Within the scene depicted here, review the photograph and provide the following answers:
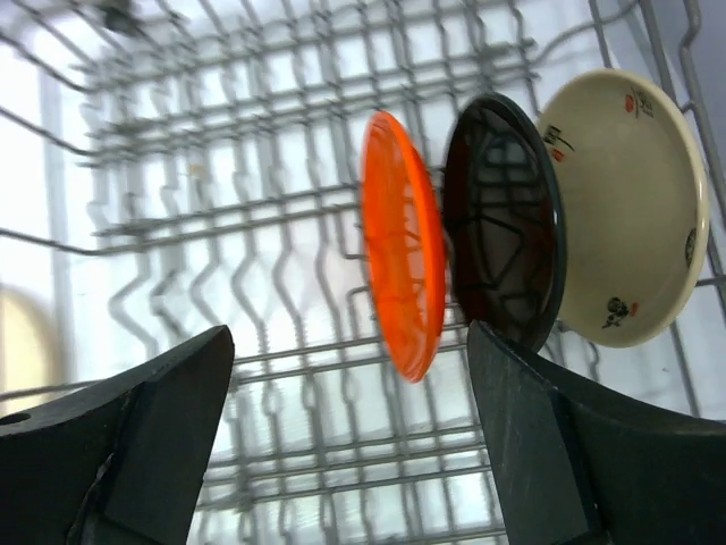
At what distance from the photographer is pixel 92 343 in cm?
34.4

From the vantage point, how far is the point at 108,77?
1.208 ft

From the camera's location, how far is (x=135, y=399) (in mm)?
87

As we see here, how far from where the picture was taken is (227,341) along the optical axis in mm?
143

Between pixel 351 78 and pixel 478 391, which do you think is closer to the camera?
pixel 478 391

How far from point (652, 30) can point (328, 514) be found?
42.1 centimetres

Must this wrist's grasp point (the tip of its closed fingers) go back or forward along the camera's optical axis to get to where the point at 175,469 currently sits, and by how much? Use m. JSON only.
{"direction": "back", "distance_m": 0.046}

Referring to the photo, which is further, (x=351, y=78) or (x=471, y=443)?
(x=351, y=78)

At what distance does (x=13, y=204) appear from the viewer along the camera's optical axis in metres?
0.364

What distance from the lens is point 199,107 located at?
1.177 ft

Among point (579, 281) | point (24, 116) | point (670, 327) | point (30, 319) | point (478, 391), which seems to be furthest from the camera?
point (24, 116)

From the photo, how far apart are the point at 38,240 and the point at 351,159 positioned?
0.853 ft

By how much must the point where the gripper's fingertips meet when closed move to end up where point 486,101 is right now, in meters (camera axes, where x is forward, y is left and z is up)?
(0.078, -0.067, 0.108)

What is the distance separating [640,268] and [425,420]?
0.167 meters

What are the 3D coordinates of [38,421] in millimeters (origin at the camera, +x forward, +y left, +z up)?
(71, 52, -23)

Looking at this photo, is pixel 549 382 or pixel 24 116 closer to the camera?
pixel 549 382

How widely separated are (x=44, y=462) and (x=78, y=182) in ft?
1.207

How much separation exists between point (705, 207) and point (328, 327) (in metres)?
0.232

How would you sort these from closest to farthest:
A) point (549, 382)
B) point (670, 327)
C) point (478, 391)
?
1. point (549, 382)
2. point (478, 391)
3. point (670, 327)

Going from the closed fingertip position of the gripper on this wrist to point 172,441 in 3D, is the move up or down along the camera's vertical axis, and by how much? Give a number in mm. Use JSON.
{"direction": "down", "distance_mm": 19}

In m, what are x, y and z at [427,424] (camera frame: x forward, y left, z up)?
(0.314, -0.043, -0.104)

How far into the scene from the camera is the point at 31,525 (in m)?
0.063

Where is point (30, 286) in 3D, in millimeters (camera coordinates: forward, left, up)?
(354, 268, -9)

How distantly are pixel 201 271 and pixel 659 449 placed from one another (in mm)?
333

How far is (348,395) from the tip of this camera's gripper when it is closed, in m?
0.186

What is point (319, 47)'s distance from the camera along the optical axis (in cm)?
35.6

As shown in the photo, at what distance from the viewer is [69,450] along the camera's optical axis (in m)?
0.068
